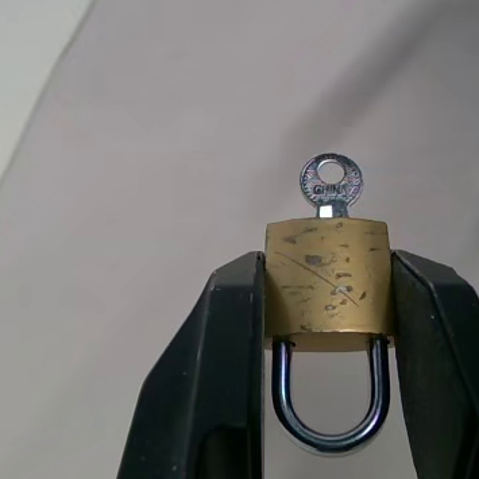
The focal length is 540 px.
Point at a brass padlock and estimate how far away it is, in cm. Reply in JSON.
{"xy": [329, 288], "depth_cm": 8.9}
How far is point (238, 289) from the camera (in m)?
0.081
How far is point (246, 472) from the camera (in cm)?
6.3
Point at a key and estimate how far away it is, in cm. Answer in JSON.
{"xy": [327, 184], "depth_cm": 10.6}
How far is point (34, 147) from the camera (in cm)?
25.5
